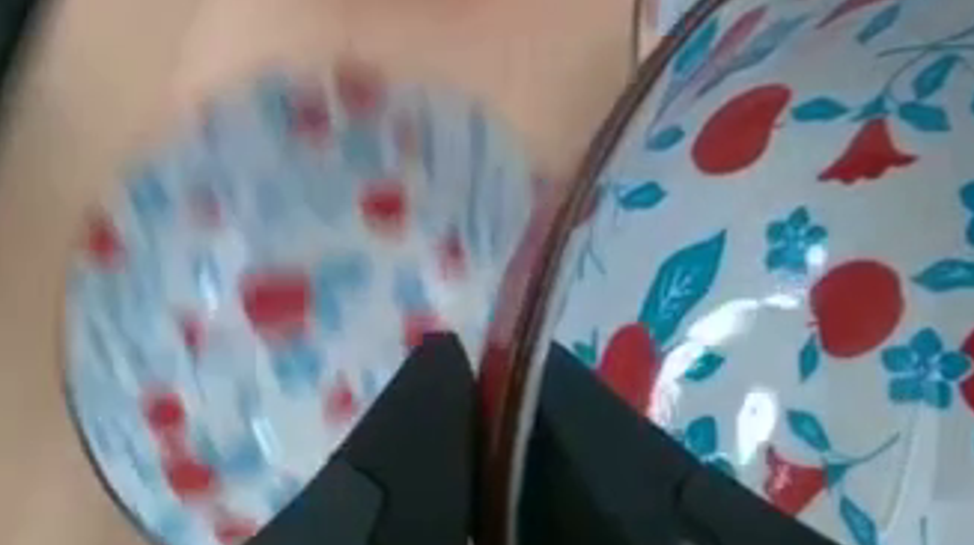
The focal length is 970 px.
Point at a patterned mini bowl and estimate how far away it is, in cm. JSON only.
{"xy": [302, 239], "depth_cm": 26.4}
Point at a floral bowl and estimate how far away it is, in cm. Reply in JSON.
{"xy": [945, 254], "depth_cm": 15.3}
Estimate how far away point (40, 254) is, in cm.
28.2
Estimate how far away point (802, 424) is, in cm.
14.9
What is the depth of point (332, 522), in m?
0.065
